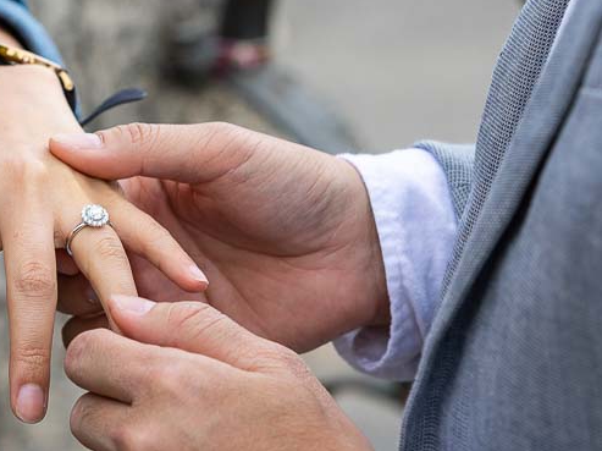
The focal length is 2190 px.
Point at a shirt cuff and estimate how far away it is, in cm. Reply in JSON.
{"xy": [406, 256], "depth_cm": 104.4}
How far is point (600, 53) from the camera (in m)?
0.81
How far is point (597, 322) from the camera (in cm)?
80.7
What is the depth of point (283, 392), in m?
0.90
